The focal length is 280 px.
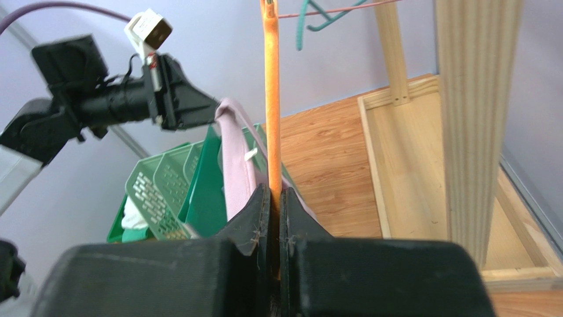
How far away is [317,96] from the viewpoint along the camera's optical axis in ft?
3.279

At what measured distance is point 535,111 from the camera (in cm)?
47.2

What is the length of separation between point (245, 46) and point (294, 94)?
0.231 m

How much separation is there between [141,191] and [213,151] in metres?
0.246

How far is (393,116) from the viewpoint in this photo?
82.2cm

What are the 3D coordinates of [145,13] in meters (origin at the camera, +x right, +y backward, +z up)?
(-0.176, -0.372, 0.190)

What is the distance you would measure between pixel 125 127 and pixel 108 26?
0.423m

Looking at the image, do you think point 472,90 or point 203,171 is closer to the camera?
point 472,90

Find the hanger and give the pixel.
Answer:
(271, 99)

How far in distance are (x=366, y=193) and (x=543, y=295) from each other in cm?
34.2

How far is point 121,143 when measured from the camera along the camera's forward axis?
1.172 metres

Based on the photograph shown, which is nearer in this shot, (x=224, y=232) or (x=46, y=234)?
(x=224, y=232)

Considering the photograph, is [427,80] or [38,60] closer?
[38,60]

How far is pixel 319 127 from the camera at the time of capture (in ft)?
3.071

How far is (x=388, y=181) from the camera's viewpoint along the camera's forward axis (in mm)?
676

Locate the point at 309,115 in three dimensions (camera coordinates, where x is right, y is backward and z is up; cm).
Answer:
(11.2, -100.8, 15.0)

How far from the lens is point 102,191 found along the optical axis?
1.043 m

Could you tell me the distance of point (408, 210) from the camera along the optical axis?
60.5cm
